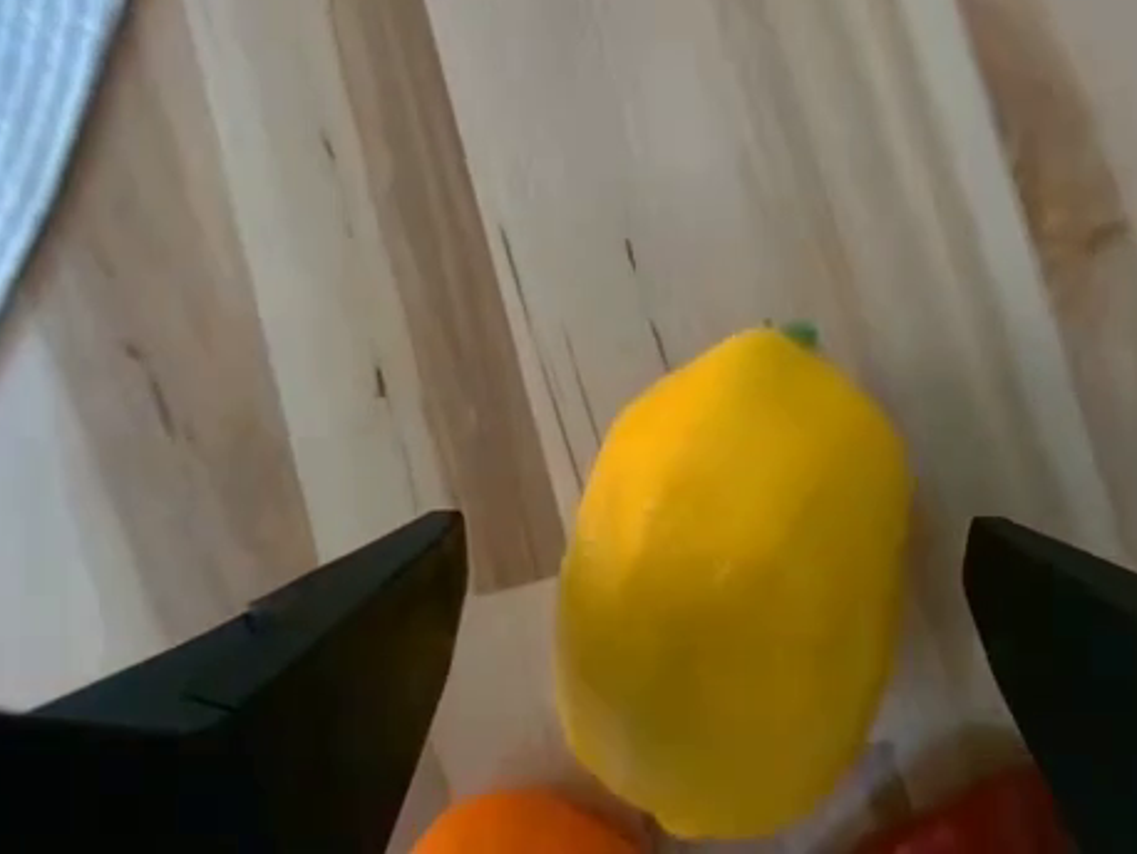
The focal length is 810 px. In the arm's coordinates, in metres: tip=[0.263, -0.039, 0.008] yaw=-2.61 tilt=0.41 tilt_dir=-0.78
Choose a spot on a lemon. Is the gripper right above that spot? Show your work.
Lemon: pixel (726, 577)
Spot straight below the gripper: (735, 554)
Offset right in the image ≈ -0.001 m
Offset up in the image ≈ 0.000 m
Image right, in the arm's axes = (cos(yaw), sin(yaw)) = (cos(-2.61), sin(-2.61)) = (-0.862, -0.507)
Image up, in the arm's axes = (-sin(yaw), cos(yaw)) = (0.507, -0.862)
Move = offset right · image right + offset up · image up = -0.001 · (-0.862, -0.507) + 0.000 · (0.507, -0.862) = (0.001, 0.001) m
New position = tip + move = (0.263, -0.039) + (0.001, 0.001) = (0.264, -0.038) m
Distance to move = √(0.001² + 0.001²) = 0.001 m
Lined up (within 0.02 m)? 0.001 < 0.02, so yes
